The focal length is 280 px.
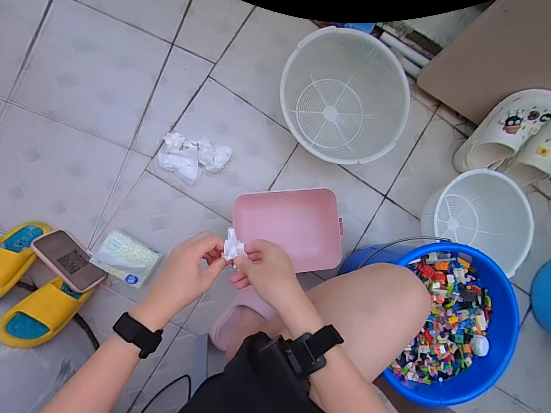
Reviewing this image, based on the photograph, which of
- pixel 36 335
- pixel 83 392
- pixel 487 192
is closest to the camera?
pixel 83 392

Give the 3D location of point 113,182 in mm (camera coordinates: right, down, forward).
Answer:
(-416, -63, 719)

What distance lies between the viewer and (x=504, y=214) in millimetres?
806

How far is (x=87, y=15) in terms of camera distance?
2.368ft

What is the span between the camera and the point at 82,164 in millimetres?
705

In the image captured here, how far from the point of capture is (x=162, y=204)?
2.411 feet

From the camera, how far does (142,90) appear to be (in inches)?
29.20

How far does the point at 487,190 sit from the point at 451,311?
1.468 ft

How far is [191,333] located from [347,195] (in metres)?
0.579

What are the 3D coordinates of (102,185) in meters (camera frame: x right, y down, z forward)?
(-0.439, -0.052, 0.713)

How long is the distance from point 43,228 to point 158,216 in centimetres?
25.9

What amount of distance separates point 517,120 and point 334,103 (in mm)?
464

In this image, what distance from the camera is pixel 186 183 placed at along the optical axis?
0.738 metres

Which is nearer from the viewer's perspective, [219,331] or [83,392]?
[83,392]

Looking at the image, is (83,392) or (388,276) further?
(388,276)

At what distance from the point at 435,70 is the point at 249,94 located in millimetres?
523

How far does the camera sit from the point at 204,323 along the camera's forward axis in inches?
29.55

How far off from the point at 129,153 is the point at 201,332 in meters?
0.508

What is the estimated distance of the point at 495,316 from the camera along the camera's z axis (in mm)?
576

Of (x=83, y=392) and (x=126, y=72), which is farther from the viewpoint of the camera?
(x=126, y=72)

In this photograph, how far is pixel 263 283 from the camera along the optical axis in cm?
34.3

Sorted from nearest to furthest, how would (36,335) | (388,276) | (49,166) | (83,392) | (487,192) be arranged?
1. (83,392)
2. (388,276)
3. (36,335)
4. (49,166)
5. (487,192)

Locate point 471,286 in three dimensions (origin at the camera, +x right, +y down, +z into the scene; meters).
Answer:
(0.407, 0.165, 0.581)
